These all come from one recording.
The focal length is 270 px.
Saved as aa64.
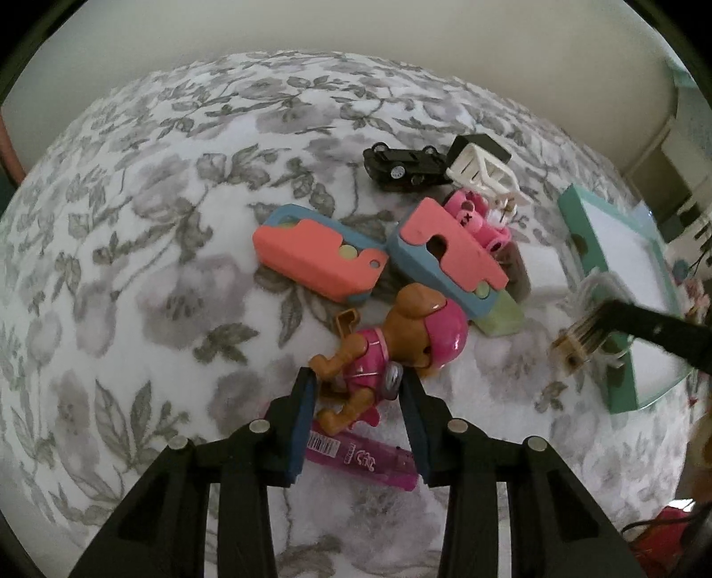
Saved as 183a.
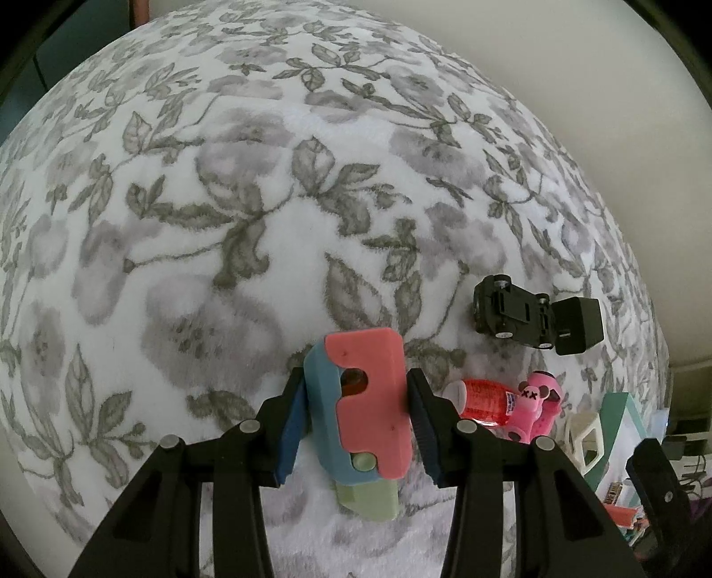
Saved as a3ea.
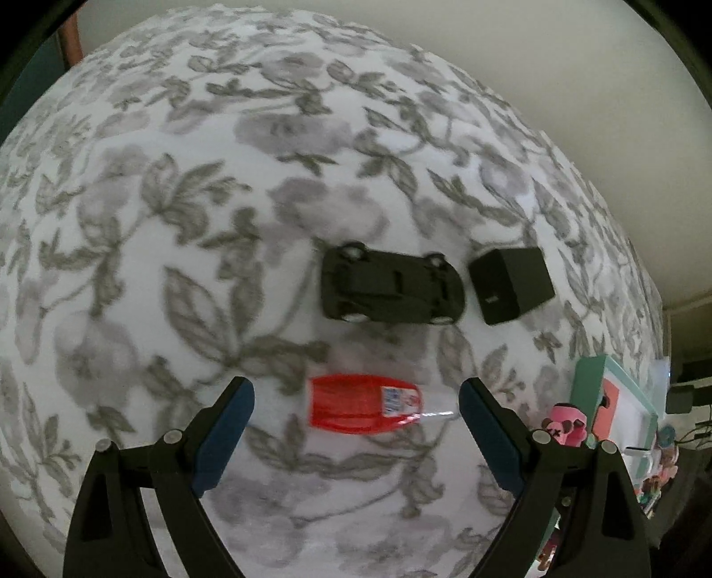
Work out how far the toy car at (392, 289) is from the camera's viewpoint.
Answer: 11.7 cm.
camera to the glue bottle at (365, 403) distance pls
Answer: 11.0 cm.
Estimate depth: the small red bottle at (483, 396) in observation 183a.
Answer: 12.5 cm.
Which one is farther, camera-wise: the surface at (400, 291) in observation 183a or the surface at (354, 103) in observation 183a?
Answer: The surface at (354, 103) in observation 183a.
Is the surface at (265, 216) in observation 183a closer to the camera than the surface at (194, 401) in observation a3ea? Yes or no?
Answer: No.
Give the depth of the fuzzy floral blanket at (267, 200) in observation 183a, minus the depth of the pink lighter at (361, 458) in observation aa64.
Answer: 2.7 cm.
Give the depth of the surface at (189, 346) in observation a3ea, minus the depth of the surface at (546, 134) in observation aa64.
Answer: -19.3 cm.
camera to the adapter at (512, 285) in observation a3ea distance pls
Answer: 13.2 cm.
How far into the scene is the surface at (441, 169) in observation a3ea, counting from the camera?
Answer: 17.5 cm.
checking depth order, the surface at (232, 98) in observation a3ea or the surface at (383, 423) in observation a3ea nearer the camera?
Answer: The surface at (383, 423) in observation a3ea.
